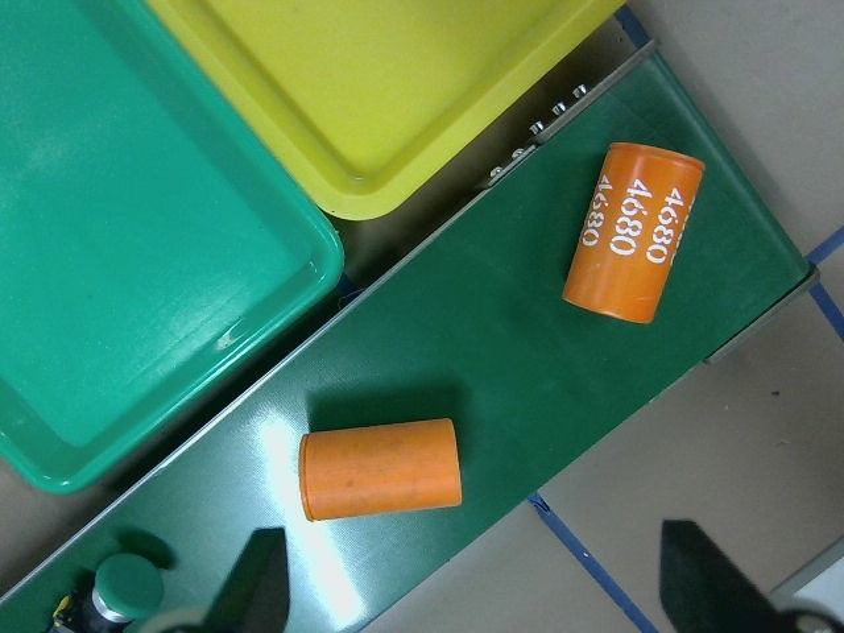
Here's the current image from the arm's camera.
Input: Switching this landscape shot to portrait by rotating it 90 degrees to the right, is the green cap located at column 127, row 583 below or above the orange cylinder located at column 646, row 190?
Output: above
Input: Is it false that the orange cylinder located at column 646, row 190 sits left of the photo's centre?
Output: yes
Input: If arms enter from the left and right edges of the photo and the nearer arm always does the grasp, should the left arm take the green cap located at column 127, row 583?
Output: yes
